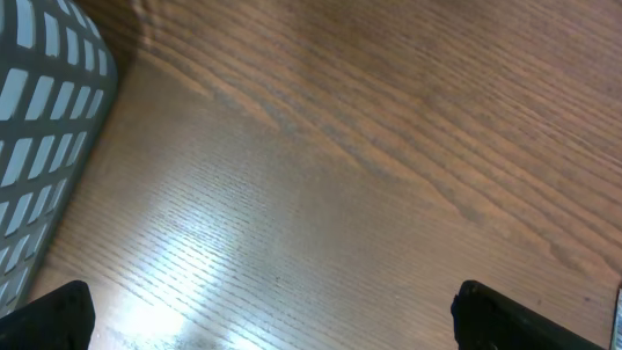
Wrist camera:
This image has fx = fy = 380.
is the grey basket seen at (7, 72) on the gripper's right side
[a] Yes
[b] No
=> [b] No
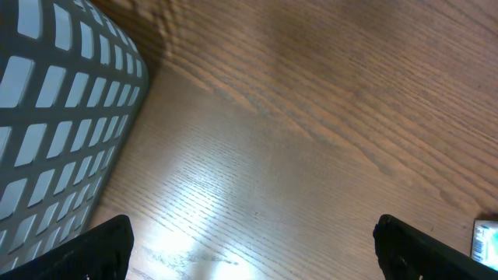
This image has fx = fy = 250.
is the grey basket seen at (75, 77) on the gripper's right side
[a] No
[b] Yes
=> [a] No
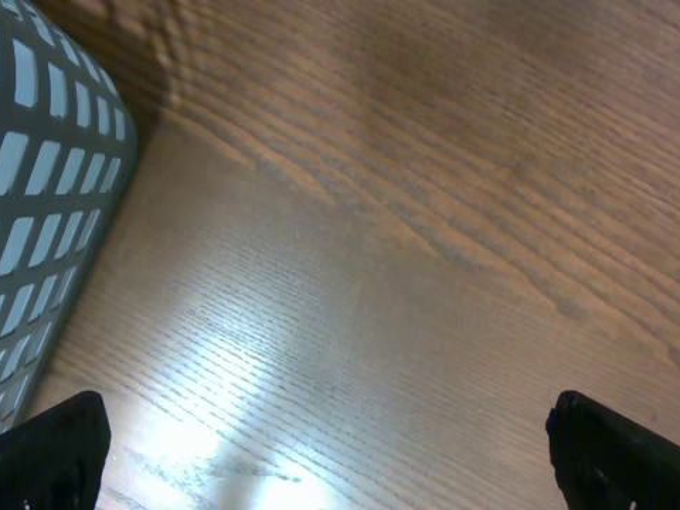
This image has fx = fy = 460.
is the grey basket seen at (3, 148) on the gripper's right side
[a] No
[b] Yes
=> [a] No
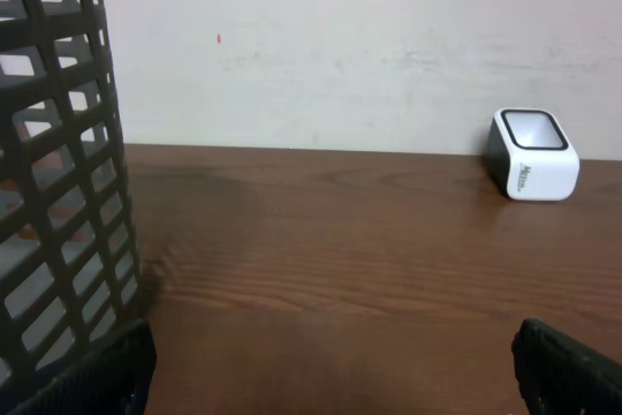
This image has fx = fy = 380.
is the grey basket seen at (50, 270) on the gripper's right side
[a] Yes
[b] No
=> [b] No
